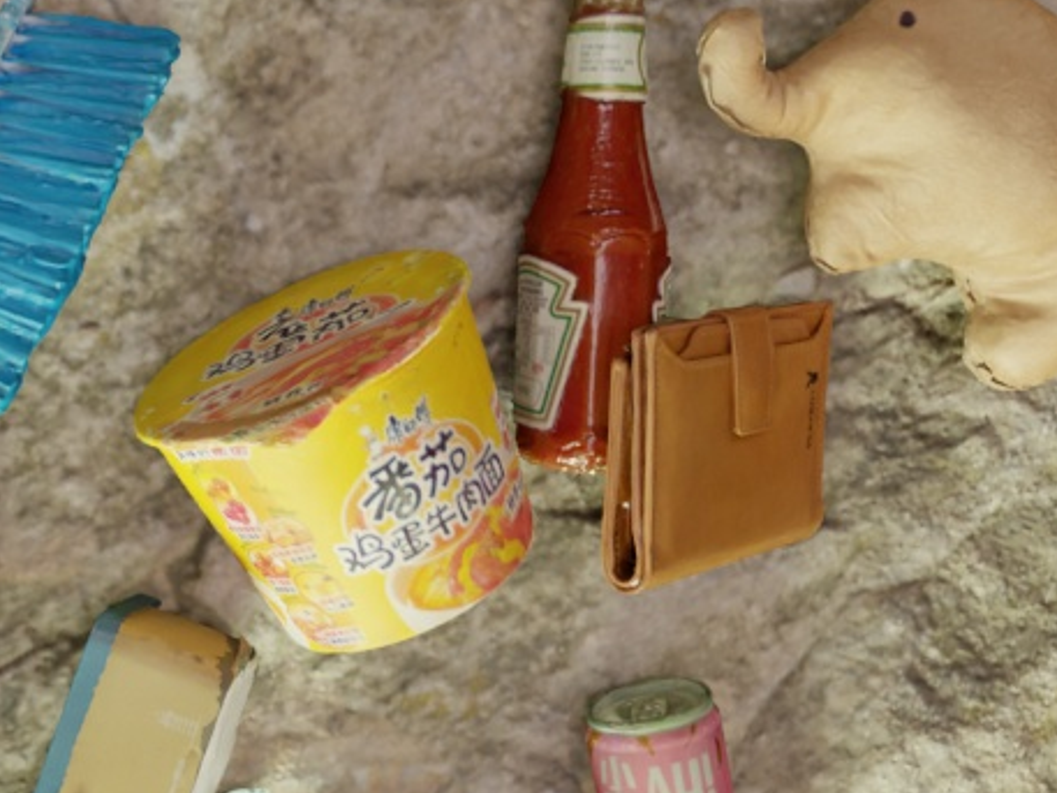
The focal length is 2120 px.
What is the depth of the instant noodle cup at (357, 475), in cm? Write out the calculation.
Opposite edges: (273, 292), (441, 626)
True size ≈ 14.3 cm
Size in pixels = sqrt((441 - 273)^2 + (626 - 292)^2) = 374 px
Distance from the camera = focal length * true size / size in pixels = 2120 * 14.3 / 374 = 81.1 cm
